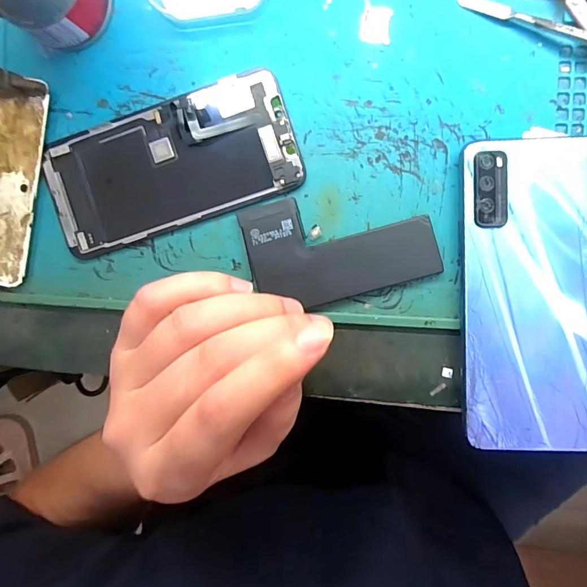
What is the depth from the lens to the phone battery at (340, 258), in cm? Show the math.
Edges: (249, 269), (430, 220)
Actual span across the view ≈ 10.0 cm
Span in pixels = √((430 - 249)² + (269 - 220)²) = 188 px
Focal length ≈ 400 px
Depth = focal length × actual span / span in pixels = 400 × 10.0 / 188 = 21.3 cm
